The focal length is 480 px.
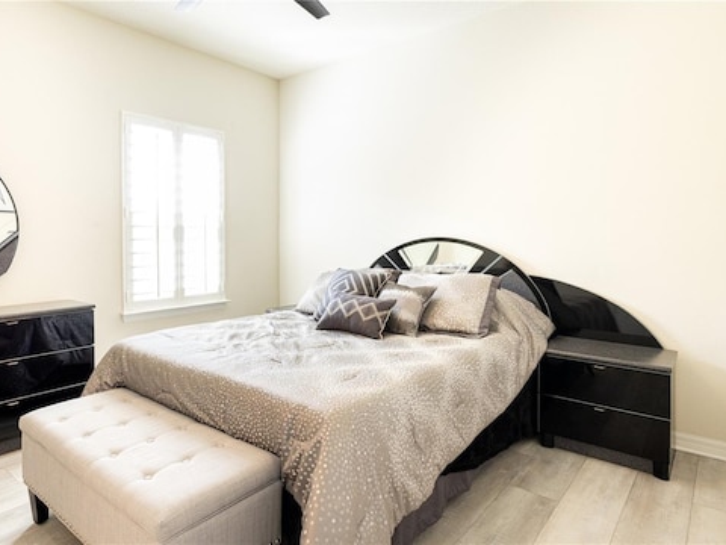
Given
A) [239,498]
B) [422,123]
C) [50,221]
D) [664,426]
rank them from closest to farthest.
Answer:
[239,498] → [664,426] → [50,221] → [422,123]

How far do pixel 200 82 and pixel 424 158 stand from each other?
208cm

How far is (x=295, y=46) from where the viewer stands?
4.03 m

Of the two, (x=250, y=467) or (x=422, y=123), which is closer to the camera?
(x=250, y=467)

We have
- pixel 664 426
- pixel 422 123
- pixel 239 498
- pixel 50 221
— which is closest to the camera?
pixel 239 498

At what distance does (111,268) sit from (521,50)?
3406 millimetres

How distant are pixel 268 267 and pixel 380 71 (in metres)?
2.15

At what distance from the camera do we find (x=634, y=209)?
3007 mm

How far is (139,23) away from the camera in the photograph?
3.53 m

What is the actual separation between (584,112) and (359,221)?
1.93m

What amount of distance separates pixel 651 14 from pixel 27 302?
14.1ft

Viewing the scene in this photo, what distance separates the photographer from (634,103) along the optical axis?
2974 millimetres

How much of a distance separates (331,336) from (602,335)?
1733 millimetres

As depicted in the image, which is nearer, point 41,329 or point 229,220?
point 41,329

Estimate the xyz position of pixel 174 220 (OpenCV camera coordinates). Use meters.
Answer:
(-1.62, -0.45, 3.99)

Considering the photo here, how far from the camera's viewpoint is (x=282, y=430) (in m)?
1.68

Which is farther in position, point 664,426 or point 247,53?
point 247,53

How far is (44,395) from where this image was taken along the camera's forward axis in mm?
2862

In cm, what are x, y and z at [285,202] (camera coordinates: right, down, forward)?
(-81, -73, 488)

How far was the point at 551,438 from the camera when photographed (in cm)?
293

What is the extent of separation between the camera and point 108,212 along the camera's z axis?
3557 mm

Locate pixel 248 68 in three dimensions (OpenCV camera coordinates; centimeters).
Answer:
(-110, -195, 450)

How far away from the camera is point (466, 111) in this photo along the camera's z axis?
12.0ft
